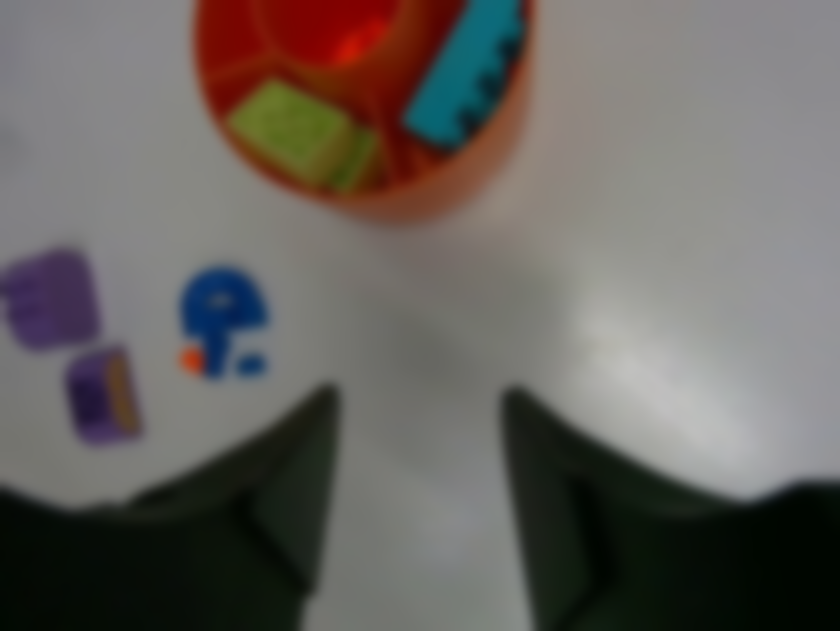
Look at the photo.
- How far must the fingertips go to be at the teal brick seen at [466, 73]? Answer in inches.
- About 5.3 in.
